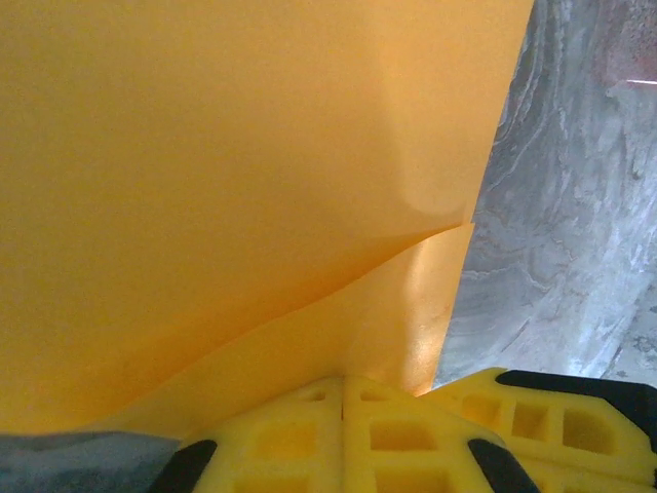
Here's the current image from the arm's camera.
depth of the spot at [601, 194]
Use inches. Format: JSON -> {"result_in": 7.4}
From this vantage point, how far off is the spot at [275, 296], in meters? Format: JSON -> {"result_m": 0.067}
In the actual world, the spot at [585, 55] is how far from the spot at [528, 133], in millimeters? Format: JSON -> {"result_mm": 32}
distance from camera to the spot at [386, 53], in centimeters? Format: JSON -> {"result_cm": 6.5}
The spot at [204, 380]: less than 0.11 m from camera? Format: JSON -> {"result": true}
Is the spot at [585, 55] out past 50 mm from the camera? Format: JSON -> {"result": true}
